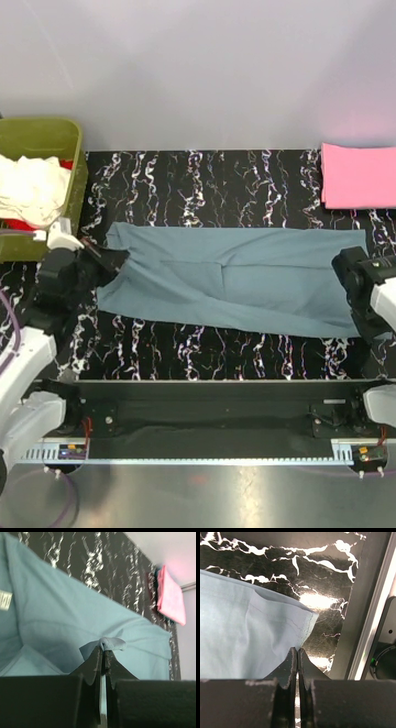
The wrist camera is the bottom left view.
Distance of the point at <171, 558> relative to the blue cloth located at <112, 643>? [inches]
around 27.6 inches
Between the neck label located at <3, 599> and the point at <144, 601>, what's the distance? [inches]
around 18.8 inches
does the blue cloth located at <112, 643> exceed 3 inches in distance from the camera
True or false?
true
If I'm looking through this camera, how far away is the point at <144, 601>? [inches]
around 23.4 inches
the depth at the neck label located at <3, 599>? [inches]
around 9.8 inches
